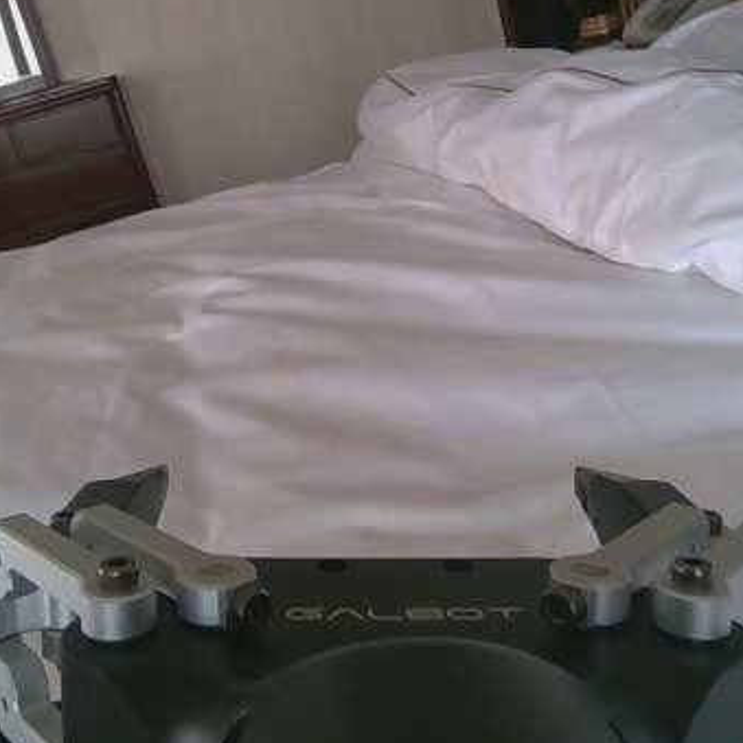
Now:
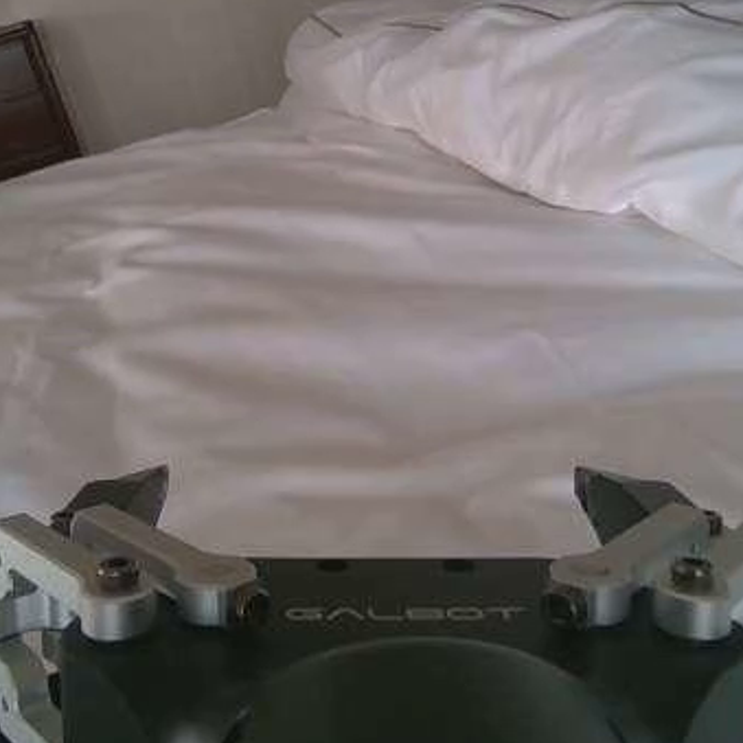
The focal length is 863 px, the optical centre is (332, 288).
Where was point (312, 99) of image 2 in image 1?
[383, 155]
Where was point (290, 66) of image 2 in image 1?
[363, 123]
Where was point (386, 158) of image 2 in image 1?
[455, 214]
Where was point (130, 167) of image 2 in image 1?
[208, 218]
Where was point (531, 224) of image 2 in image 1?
[595, 280]
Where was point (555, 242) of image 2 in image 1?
[618, 298]
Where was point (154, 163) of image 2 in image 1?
[231, 214]
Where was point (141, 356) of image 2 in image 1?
[222, 397]
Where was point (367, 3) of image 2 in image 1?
[438, 63]
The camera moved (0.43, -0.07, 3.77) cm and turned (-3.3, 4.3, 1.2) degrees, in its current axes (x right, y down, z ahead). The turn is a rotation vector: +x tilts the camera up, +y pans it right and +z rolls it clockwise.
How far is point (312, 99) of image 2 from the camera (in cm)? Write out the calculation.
Same point in image 1: (383, 155)
Lens distortion: small
Without the rotation = (383, 155) rotated by (3.3, -4.3, -1.2) degrees = (315, 103)
Shift in y = 103 − 99 = 4 px, too small to triangulate
Depth ≈ 139.4 cm
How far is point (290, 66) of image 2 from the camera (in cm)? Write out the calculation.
Same point in image 1: (363, 123)
Lens distortion: small
Without the rotation = (363, 123) rotated by (3.3, -4.3, -1.2) degrees = (294, 71)
Shift in y = 71 − 66 = 5 px, too small to triangulate
Depth ≈ 147.3 cm
